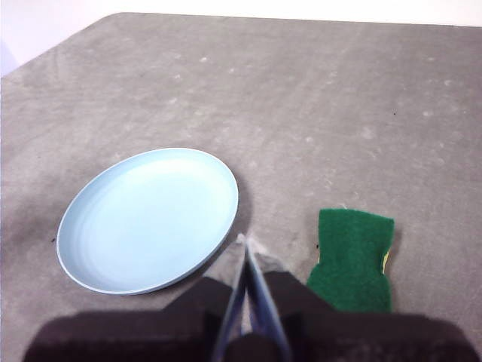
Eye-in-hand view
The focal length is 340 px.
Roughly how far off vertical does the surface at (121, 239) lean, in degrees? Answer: 88 deg
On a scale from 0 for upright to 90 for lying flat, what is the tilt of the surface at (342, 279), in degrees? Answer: 87 deg
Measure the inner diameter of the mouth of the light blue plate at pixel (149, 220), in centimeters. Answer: 18.9 centimeters
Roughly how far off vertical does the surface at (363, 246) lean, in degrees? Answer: 72 deg
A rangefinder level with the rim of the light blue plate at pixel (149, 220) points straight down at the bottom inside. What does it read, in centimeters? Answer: 2.1 centimeters
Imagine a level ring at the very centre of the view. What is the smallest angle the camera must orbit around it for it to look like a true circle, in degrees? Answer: 45 deg
